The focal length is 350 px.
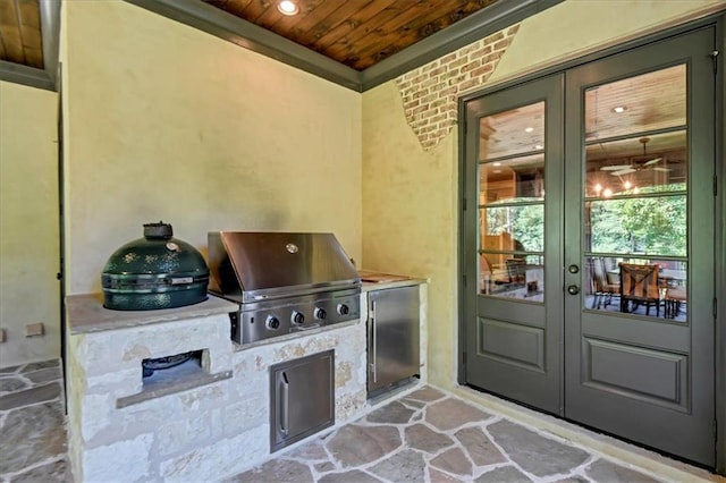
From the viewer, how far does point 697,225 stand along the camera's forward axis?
2.00 m

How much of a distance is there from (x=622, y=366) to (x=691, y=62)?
1853 millimetres

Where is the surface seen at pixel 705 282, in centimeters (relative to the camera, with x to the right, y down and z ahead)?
(193, 23, 199)

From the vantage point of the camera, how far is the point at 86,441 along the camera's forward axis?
5.24 feet

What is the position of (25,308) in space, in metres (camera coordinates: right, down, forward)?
(-3.51, 0.70, 3.68)

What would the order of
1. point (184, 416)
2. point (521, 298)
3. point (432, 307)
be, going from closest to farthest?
point (184, 416), point (521, 298), point (432, 307)

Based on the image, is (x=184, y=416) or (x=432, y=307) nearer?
(x=184, y=416)

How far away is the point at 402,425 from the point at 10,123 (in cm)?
472

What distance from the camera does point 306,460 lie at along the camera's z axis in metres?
2.19

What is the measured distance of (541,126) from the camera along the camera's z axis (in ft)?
8.68

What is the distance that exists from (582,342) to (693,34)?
196 centimetres

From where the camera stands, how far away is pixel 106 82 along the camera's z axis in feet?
7.79

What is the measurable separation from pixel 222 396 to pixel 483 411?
6.50ft

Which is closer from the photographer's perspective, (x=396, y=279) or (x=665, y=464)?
(x=665, y=464)

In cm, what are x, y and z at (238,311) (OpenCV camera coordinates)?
(-73, 41, 206)

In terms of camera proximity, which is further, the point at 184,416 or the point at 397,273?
the point at 397,273

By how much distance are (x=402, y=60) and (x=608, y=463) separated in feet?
11.8

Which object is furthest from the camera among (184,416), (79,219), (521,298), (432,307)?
(432,307)

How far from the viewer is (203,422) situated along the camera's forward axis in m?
1.94

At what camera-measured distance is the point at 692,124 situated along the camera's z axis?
2020mm

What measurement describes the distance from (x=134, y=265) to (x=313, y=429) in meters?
1.54

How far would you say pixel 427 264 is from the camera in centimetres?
331

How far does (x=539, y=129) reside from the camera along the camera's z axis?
2.66 metres
